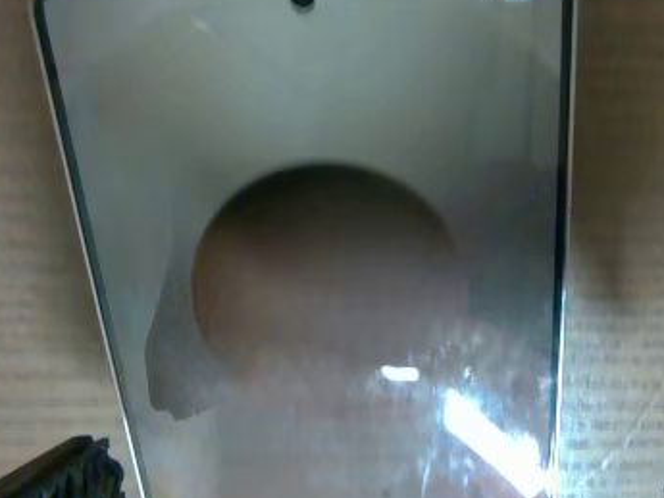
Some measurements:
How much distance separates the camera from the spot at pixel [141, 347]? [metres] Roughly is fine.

Approximately 0.11 metres

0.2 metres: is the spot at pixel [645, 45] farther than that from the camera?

No

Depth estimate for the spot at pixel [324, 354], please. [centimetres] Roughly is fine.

Approximately 11 centimetres

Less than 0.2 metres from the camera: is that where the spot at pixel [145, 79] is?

Yes

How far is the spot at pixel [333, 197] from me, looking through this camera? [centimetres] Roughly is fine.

Approximately 10 centimetres

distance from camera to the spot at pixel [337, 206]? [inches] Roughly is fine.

Approximately 4 inches

